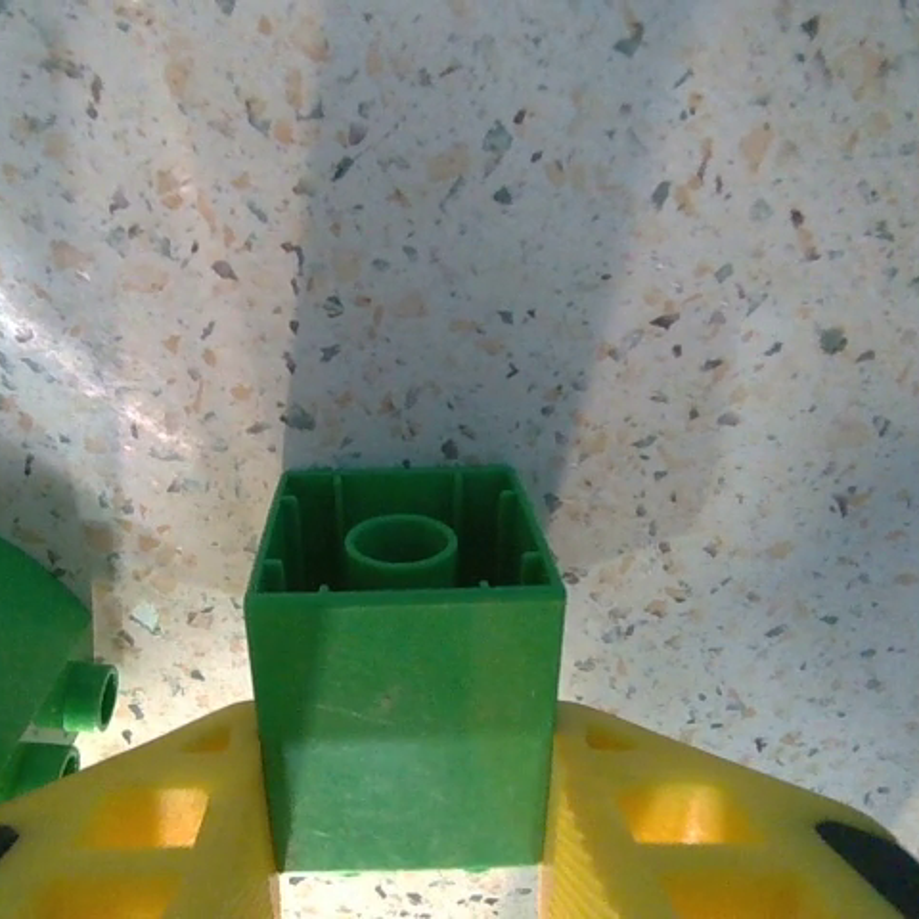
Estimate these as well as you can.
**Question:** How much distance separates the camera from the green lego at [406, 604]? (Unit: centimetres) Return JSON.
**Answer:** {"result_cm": 7.5}

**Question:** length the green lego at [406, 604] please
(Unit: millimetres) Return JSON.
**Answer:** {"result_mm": 47}

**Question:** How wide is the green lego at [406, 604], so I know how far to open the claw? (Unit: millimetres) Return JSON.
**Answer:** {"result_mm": 31}

